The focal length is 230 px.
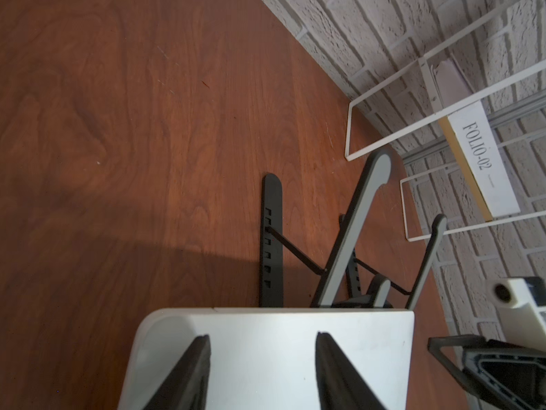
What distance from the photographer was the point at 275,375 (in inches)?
5.03

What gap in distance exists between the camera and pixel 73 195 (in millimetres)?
144

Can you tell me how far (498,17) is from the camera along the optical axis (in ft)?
1.60

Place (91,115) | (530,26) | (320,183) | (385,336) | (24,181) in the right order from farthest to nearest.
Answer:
(530,26) > (320,183) > (385,336) > (91,115) > (24,181)

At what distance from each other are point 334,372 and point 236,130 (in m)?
0.25

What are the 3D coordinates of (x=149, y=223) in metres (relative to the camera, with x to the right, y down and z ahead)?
(-0.094, 0.014, 0.171)

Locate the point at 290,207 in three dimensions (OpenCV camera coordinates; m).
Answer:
(0.022, 0.004, 0.300)

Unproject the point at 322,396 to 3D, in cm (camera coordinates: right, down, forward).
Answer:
(1.8, 6.7, 8.5)

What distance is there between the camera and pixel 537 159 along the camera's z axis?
65.3cm

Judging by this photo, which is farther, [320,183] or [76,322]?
[320,183]

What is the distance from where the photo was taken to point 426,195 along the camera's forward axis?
82.5cm

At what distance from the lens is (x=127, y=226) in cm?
16.0

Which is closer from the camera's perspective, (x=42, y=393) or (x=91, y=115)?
(x=42, y=393)

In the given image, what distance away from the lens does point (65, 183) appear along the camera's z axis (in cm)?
14.3

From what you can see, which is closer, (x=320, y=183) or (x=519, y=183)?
(x=320, y=183)

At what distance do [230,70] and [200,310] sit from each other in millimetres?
283

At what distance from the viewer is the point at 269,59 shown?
0.38 metres

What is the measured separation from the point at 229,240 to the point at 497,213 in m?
0.56

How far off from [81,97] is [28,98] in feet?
0.09

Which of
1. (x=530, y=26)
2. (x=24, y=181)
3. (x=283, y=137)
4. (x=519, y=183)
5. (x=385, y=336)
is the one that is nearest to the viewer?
(x=24, y=181)

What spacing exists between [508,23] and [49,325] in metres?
0.82

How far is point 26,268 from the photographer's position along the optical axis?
119mm

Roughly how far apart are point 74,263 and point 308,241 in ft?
0.78
